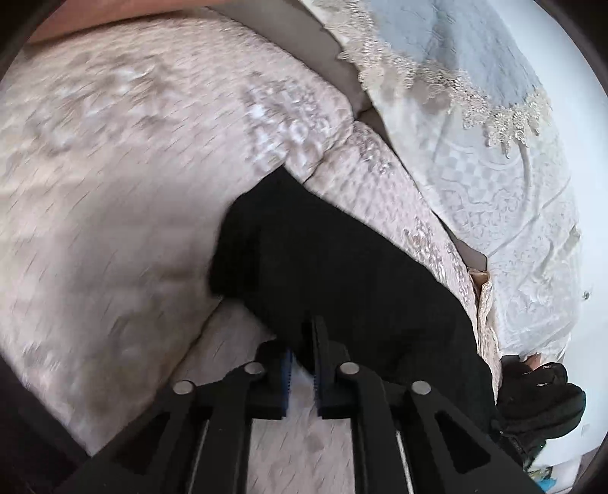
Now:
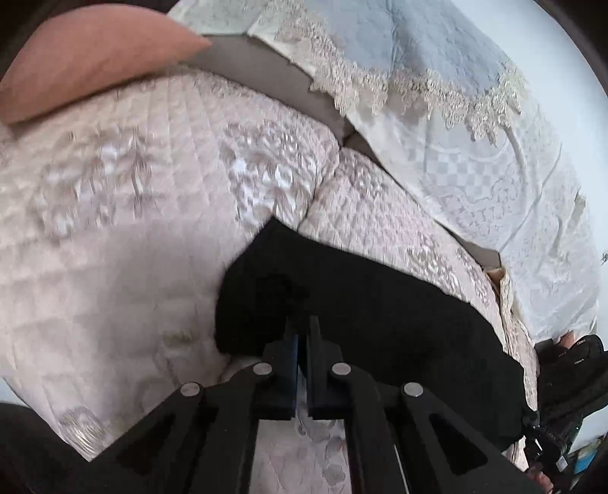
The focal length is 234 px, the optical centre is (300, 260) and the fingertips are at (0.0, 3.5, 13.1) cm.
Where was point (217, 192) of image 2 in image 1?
[232, 131]
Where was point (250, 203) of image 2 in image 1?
[263, 148]
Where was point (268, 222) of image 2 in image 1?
[277, 169]
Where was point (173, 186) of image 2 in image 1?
[188, 116]
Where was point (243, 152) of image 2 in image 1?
[262, 100]
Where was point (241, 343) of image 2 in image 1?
[234, 289]
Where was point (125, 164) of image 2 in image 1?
[142, 87]
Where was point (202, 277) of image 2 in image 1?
[204, 209]
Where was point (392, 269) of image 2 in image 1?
[390, 243]
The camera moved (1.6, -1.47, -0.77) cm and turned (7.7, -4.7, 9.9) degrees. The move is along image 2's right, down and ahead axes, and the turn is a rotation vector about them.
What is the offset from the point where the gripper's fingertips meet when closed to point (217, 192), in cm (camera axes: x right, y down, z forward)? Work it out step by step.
Same point in image 1: (232, 131)
Lens distortion: too large to triangulate
Depth by eye ~ 20.0 cm
Right of the camera ~ -7.6 cm
Down from the camera ~ -6.3 cm
Offset = (right, down, depth) - fingertips = (-7.6, -6.3, 20.0) - (0.0, 3.5, 13.1) = (-7.6, -9.8, 6.9) cm
Between the fingers? no
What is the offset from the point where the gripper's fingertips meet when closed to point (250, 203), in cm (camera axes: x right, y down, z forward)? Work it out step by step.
Same point in image 1: (263, 148)
Lens distortion: too large to triangulate
Depth by eye ~ 22.0 cm
Right of the camera ~ -4.9 cm
Down from the camera ~ -5.6 cm
Offset = (right, down, depth) - fingertips = (-4.9, -5.6, 22.0) - (0.0, 3.5, 13.1) = (-4.9, -9.1, 8.9) cm
Between the fingers? no
